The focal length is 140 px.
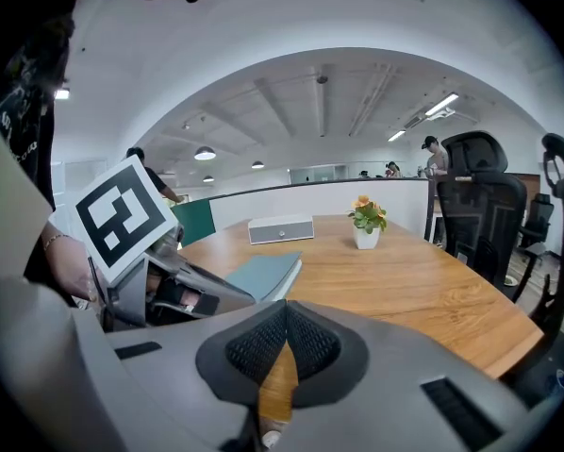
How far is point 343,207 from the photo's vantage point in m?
0.95

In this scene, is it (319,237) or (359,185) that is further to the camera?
(359,185)

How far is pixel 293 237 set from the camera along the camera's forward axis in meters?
0.54

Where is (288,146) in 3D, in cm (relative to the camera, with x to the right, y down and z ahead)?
(23.5, -323.7, 541.7)

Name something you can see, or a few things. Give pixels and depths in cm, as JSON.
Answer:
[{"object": "notebook", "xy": [264, 273], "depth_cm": 31.9}]

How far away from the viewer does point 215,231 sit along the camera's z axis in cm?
133.7

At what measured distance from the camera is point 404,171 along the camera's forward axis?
4248 millimetres

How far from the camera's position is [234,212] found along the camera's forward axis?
1.21 meters

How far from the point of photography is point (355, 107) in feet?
10.83

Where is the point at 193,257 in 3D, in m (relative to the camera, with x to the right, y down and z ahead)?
(-0.327, 0.113, 0.476)

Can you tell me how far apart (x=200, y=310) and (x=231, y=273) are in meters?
0.24

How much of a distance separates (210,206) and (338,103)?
451.5 centimetres

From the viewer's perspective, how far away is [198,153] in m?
3.00

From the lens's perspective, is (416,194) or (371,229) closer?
(371,229)

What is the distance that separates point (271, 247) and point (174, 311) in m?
0.40

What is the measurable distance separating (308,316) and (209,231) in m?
1.50

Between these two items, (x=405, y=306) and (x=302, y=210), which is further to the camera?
(x=302, y=210)

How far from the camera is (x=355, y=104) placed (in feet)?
10.43
